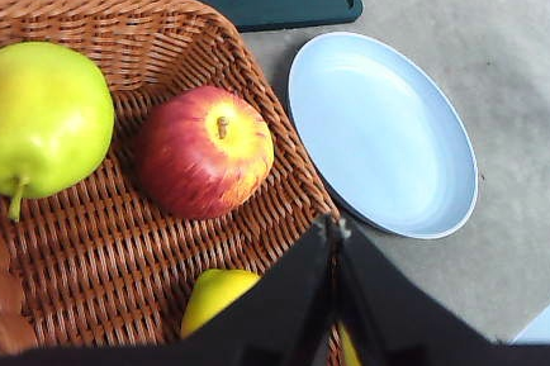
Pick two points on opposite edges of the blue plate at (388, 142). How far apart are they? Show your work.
Physical size ≈ 20.2 cm
Opposite edges: (321, 35), (446, 235)
Size in pixels = √((446 - 321)² + (235 - 35)²) = 236 px
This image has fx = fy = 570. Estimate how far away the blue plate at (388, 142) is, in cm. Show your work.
Distance from the camera = focal length × physical size / size in pixels = 570 × 20.2 / 236 = 48.8 cm
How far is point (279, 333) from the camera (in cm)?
8.1
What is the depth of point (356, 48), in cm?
54.2
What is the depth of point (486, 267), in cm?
50.2
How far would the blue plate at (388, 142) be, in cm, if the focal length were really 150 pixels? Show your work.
Distance from the camera = focal length × physical size / size in pixels = 150 × 20.2 / 236 = 12.8 cm
